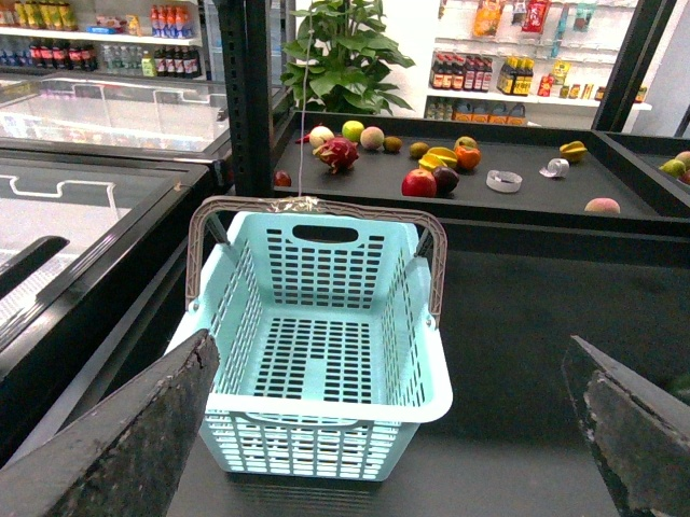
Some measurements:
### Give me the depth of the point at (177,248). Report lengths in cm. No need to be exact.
Roughly 84 cm from the viewpoint.

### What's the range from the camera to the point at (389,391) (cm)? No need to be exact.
The camera is 61 cm from the point at (389,391).

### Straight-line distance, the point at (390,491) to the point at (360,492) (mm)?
The distance is about 37 mm.

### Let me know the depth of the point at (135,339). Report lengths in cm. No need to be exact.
About 63 cm from the camera.

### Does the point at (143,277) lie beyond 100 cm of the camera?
nope

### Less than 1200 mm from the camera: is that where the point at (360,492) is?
yep

